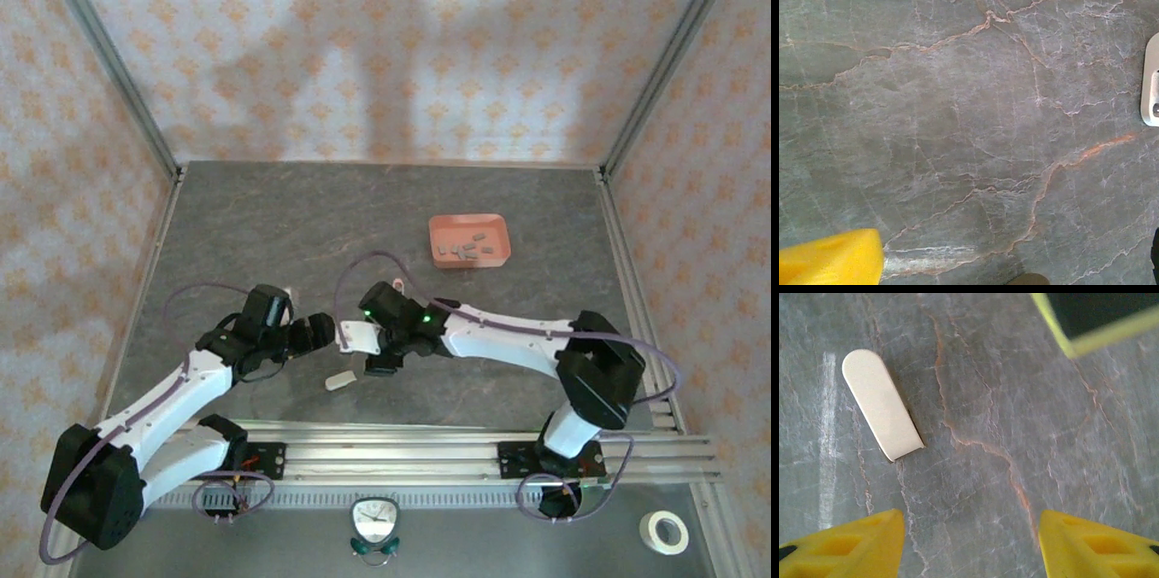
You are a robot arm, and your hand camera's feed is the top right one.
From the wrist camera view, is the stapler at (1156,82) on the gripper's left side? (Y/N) N
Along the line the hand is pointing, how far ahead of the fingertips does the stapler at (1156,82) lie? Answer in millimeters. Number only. 154
